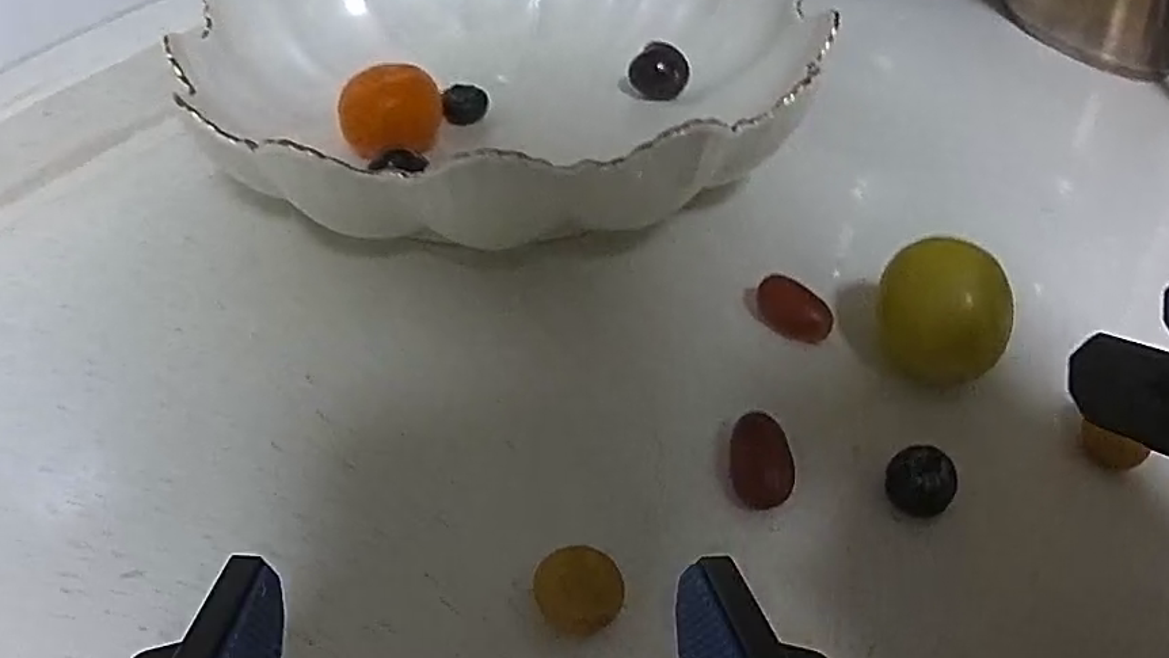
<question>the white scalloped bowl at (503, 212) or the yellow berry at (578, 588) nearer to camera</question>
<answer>the yellow berry</answer>
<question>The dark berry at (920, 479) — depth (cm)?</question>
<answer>21.3 centimetres</answer>
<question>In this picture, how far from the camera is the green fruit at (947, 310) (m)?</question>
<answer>0.228 metres</answer>
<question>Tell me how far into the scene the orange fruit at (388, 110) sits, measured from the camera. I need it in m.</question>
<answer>0.332 metres</answer>
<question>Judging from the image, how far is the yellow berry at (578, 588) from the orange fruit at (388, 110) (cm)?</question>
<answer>21.7 centimetres</answer>
